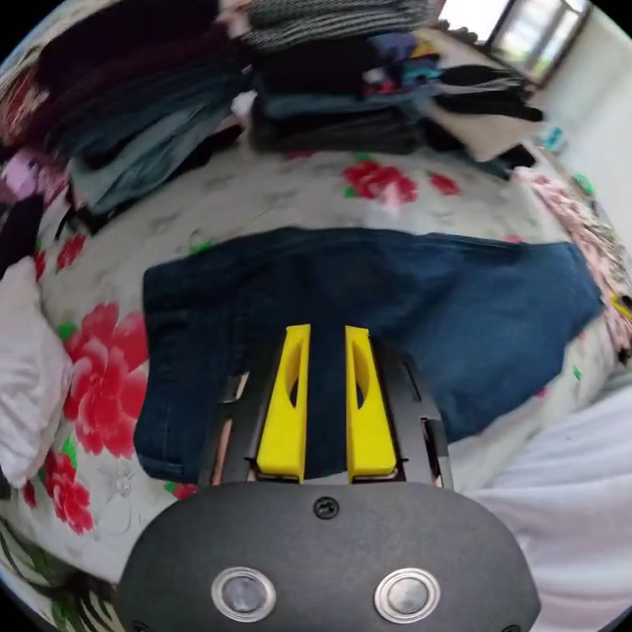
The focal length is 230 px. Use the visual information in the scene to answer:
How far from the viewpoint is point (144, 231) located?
12.28 inches

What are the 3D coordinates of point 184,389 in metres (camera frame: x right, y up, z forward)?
(-0.145, -0.078, 0.224)

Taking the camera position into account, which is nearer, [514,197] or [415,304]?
[415,304]

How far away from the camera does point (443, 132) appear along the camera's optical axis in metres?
0.425

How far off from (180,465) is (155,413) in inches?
2.51

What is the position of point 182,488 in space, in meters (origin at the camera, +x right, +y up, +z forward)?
(-0.157, -0.192, 0.195)

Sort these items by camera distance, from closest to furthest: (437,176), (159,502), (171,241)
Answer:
(159,502) < (171,241) < (437,176)

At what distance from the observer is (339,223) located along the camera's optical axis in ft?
1.132

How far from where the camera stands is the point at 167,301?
25.3 cm

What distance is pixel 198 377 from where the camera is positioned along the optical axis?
230 millimetres

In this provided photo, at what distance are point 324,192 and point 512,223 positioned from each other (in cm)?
46.8

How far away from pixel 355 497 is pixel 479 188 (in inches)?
26.76

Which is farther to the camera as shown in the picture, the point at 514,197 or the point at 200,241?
the point at 514,197

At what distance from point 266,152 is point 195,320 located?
36.8 cm

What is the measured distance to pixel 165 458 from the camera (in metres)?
0.188

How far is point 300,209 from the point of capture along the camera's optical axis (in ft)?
1.144

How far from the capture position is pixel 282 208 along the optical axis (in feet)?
1.137

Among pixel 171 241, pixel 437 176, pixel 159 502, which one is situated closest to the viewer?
pixel 159 502

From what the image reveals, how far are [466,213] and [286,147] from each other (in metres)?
0.394

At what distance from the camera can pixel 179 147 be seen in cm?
31.4

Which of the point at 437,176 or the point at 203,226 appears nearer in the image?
the point at 203,226

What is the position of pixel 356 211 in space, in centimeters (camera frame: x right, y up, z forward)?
(6.5, 17.3, 35.9)

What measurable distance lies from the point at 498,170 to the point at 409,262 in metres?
0.577
